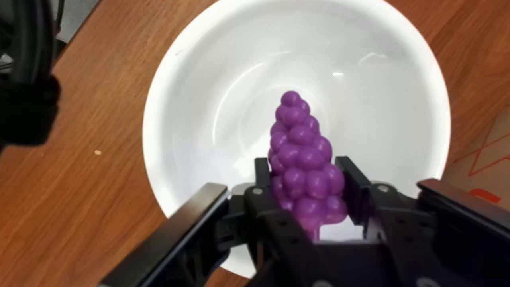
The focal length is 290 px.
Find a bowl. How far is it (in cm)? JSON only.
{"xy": [339, 50], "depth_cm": 22.3}
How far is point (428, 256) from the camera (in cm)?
8.0
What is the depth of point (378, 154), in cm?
23.7
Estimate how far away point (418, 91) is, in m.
0.203
